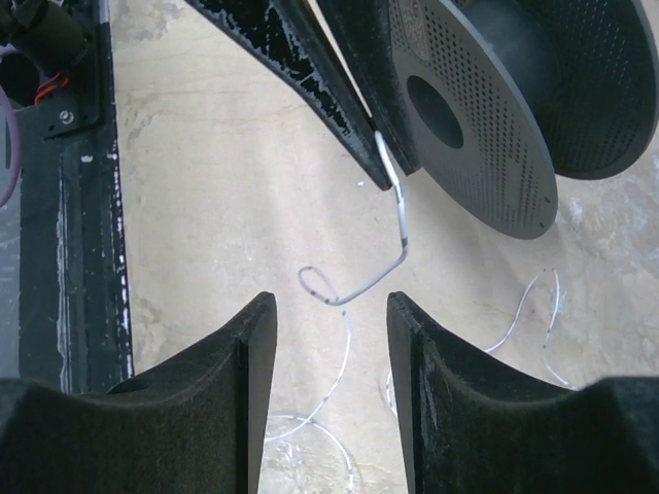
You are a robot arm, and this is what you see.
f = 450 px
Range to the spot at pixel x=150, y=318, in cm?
40.1 cm.
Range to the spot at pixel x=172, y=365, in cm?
8.8 cm.
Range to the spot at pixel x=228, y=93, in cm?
44.5 cm.
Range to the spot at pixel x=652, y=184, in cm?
33.7 cm.
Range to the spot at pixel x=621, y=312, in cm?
32.0 cm.
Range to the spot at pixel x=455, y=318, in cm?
34.5 cm.
